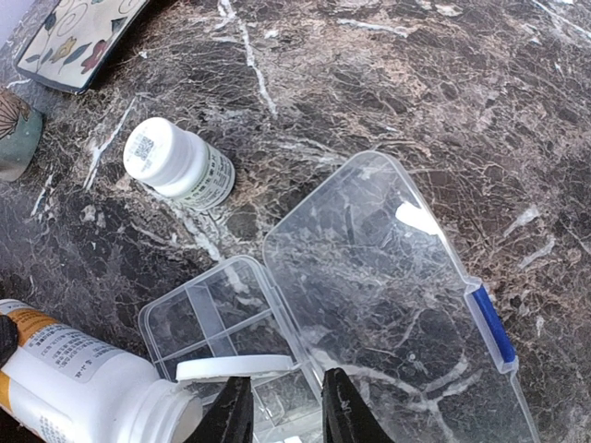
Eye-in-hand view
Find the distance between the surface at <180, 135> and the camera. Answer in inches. 4
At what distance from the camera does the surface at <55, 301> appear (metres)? 0.17
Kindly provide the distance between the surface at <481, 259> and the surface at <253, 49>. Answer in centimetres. 17
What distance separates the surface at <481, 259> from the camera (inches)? 5
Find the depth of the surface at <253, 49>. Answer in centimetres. 17
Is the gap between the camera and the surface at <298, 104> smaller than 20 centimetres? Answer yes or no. yes
